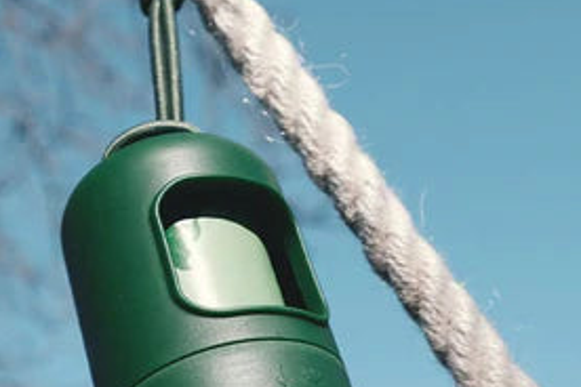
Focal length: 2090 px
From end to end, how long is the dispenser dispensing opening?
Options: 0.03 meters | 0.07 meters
0.03 meters
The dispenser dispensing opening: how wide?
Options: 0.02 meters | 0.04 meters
0.02 meters
